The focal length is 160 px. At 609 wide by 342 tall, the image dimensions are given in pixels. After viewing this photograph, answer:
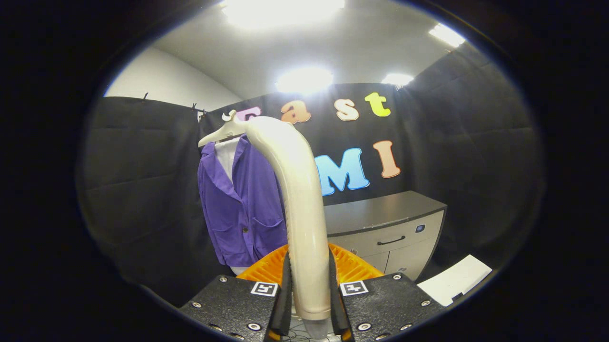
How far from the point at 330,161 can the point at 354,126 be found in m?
0.353

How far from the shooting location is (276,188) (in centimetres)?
53.3

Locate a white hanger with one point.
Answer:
(224, 133)

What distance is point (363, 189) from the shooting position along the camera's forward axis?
1.011 meters

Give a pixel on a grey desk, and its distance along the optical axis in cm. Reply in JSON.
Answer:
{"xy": [380, 209], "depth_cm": 60.7}

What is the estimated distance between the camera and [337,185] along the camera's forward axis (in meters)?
1.021

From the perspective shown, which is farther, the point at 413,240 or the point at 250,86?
the point at 250,86

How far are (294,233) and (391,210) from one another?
0.585 metres

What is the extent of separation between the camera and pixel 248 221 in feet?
1.671

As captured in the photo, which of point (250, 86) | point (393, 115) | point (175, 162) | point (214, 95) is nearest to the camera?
point (175, 162)

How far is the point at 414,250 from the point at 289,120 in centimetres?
118.2

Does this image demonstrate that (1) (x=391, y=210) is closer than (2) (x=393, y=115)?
Yes

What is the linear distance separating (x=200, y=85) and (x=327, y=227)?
2.607 meters

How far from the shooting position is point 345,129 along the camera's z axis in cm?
105.6

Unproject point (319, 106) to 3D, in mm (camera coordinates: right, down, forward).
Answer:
(79, -621, 1081)

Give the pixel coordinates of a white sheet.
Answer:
(454, 280)

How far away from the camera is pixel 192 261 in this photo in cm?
72.0

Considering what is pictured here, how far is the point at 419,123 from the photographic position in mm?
896

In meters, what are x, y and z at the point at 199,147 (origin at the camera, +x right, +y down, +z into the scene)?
(-0.508, -0.158, 0.579)

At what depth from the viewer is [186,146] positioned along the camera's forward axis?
38.19 inches
